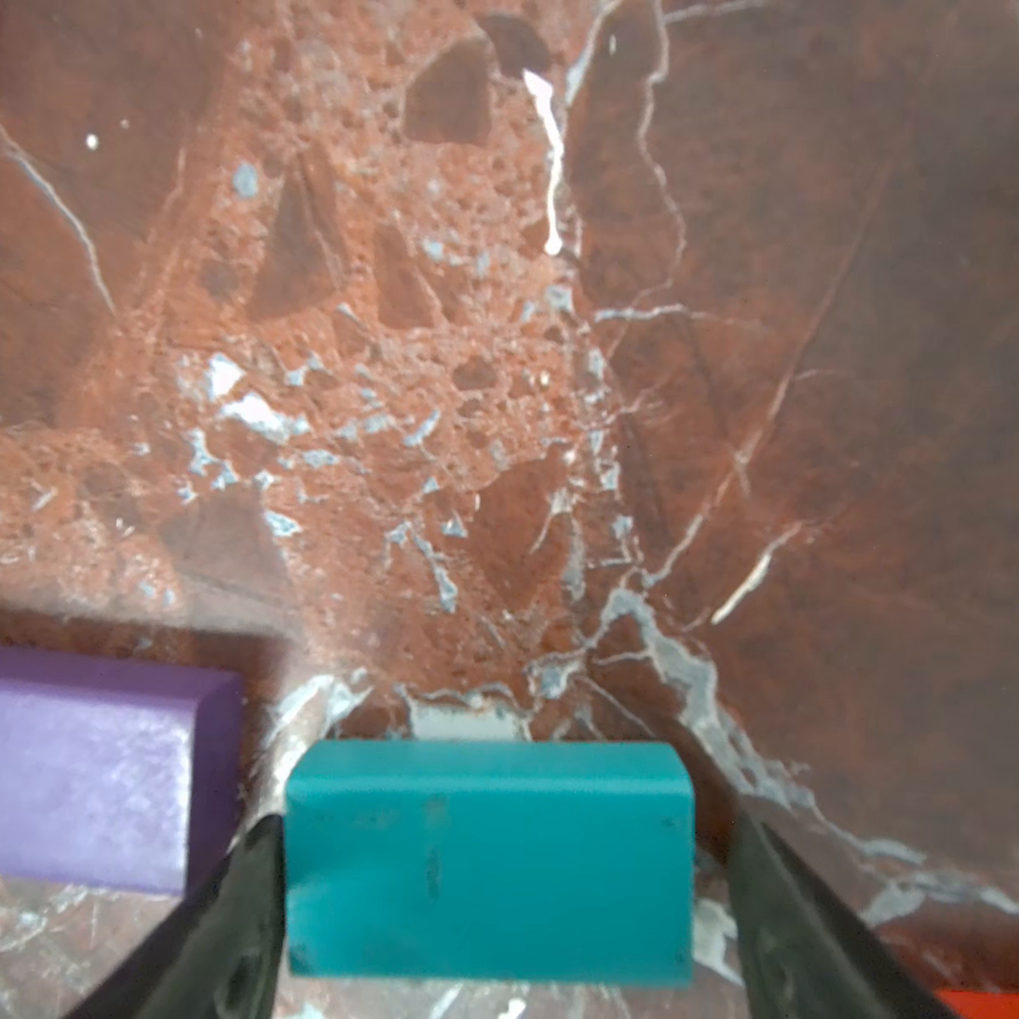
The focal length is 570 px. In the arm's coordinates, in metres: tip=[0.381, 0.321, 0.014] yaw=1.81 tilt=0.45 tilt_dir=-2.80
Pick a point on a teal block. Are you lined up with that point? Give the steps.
Teal block: at (489, 860)
Spot straight below the gripper: (510, 839)
Error right in the image ≈ -0.003 m
Error up in the image ≈ 0.004 m
Image right, in the arm's axes = (cos(yaw), sin(yaw)) = (cos(1.81), sin(1.81)) = (-0.237, 0.972)
Image up, in the arm's axes = (-sin(yaw), cos(yaw)) = (-0.972, -0.237)
Move = error right × image right + error up × image up = -0.003 × (-0.237, 0.972) + 0.004 × (-0.972, -0.237) = (-0.003, -0.004) m
Goal = tip + move = (0.381, 0.321) + (-0.003, -0.004) = (0.378, 0.317) m
Distance to move = √((-0.003)² + (-0.004)²) = 0.005 m
Lined up (within 0.02 m)? 0.005 < 0.02, so yes
